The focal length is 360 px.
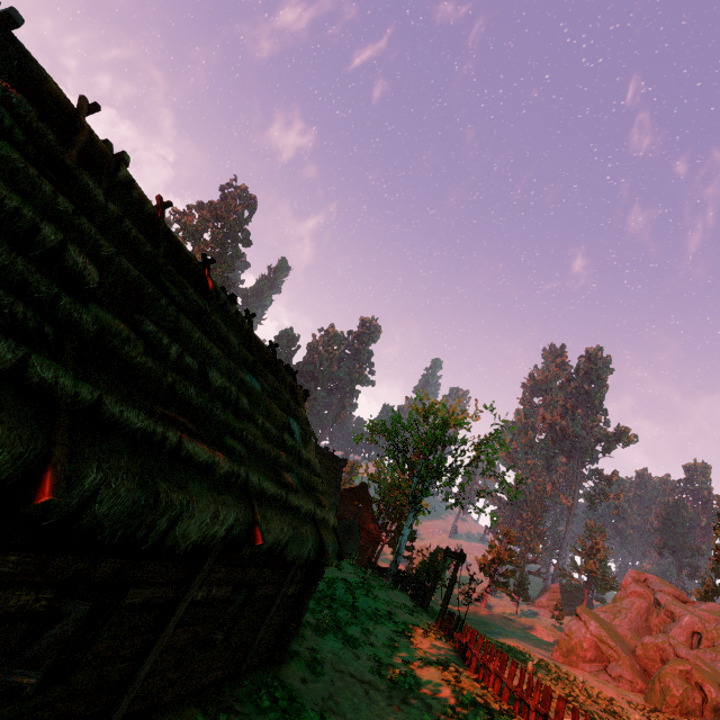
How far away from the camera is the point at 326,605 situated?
17344 millimetres

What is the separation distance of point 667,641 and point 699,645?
9352mm

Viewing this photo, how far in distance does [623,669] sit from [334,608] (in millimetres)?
28475

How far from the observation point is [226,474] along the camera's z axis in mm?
6332

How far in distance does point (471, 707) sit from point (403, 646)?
4.66m

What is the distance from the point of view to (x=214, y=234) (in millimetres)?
75688

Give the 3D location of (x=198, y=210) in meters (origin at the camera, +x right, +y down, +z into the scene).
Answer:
(-34.42, -31.78, 76.75)

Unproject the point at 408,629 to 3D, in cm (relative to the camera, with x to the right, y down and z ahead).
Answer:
(226, 1242, 1659)

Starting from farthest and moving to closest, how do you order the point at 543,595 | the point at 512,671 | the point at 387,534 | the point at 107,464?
the point at 543,595 > the point at 387,534 > the point at 512,671 > the point at 107,464

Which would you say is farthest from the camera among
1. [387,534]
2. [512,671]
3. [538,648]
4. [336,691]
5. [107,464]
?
[387,534]

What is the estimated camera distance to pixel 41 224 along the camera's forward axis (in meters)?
4.25

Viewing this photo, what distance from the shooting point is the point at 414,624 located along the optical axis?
17188 millimetres

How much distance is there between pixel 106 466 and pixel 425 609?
23.0 metres

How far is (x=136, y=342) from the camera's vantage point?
5250mm

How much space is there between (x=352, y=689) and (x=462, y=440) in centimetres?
2064

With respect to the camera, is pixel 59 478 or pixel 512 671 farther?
pixel 512 671

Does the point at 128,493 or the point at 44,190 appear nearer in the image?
the point at 128,493

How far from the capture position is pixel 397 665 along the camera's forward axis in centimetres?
1288

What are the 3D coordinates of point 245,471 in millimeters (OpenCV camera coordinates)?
(-2205, 2162, 6953)

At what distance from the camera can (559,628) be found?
50812mm

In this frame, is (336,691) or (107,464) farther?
(336,691)

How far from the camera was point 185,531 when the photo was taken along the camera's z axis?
17.1 feet

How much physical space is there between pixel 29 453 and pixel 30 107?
4.87 metres
